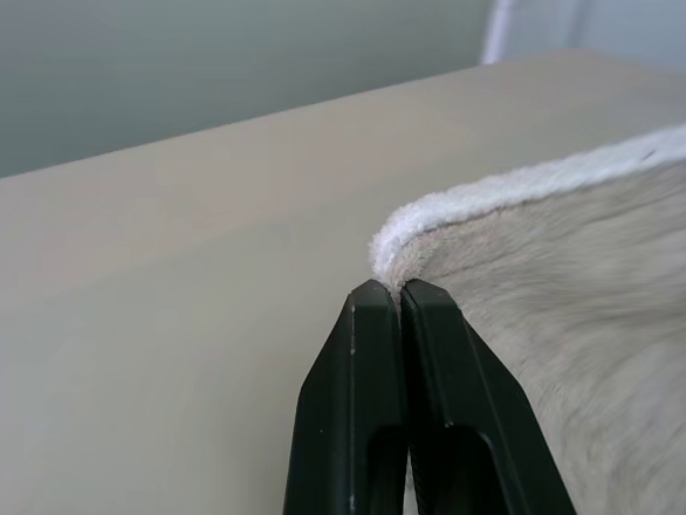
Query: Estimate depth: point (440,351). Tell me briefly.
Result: Looking through the camera, point (440,351) is about 6.9 centimetres away.
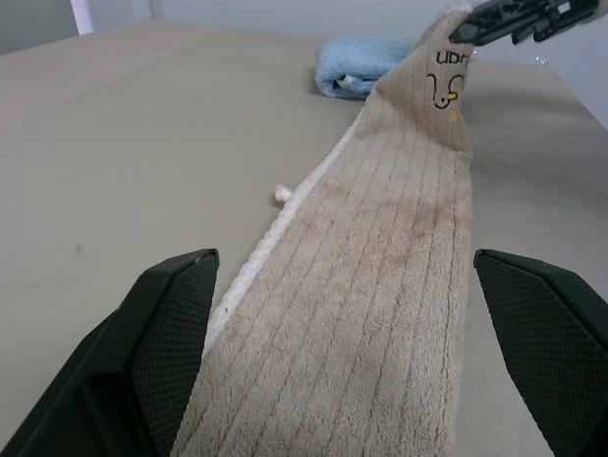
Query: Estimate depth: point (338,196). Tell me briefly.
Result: Looking through the camera, point (338,196) is about 26.8 centimetres away.
